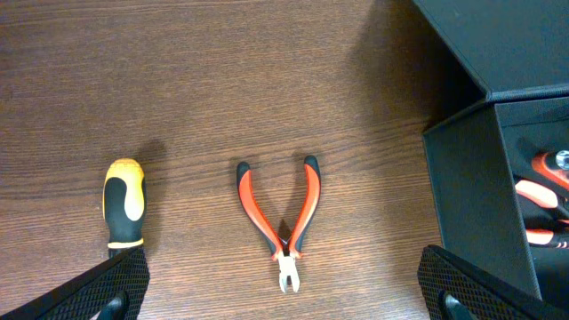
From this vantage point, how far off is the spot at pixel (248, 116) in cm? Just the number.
25.3
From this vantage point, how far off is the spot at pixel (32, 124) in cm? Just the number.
24.7
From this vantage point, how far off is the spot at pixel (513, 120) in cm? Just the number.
23.2
